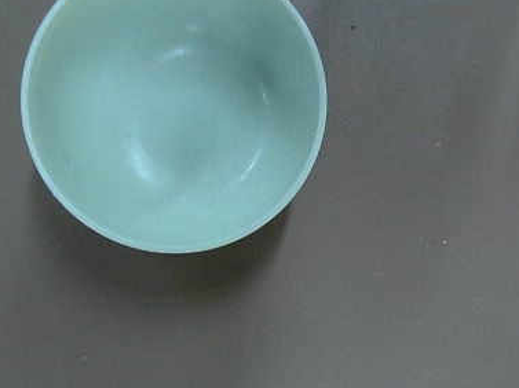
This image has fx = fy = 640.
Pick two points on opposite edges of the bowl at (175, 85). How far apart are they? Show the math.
Actual size ≈ 13.4 cm
Edge pixels: (21, 101), (325, 101)
Size in the image = 325 - 21 = 304 px
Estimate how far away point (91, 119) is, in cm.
32.0
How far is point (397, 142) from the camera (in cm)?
34.1
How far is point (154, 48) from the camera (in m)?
0.325
